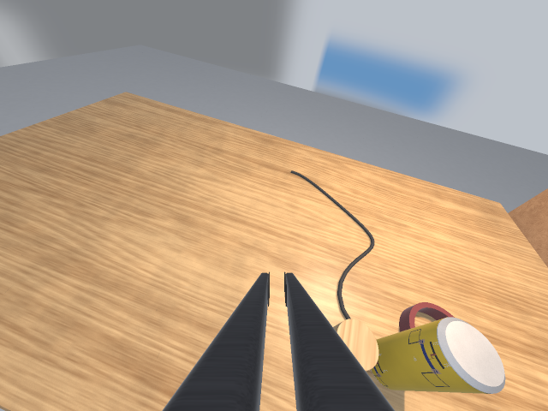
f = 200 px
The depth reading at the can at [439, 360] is 16.9cm.
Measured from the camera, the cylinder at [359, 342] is 21.9cm away.
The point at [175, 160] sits 47.9cm from the camera.
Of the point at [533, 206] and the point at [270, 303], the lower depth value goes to the point at [270, 303].
